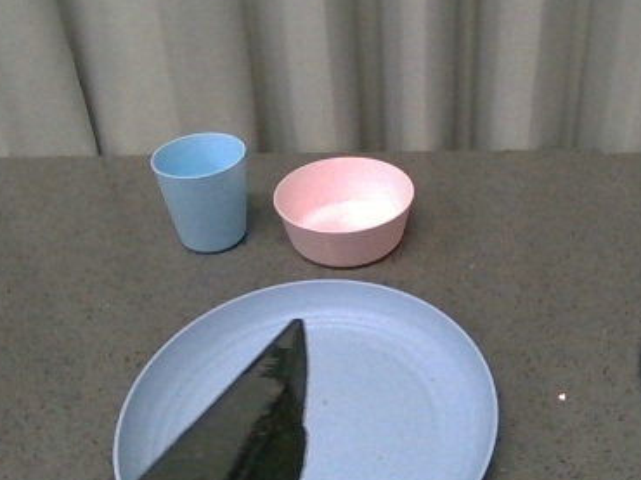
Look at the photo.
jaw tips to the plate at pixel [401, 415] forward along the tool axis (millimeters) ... 220
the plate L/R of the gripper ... left
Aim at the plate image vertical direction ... down
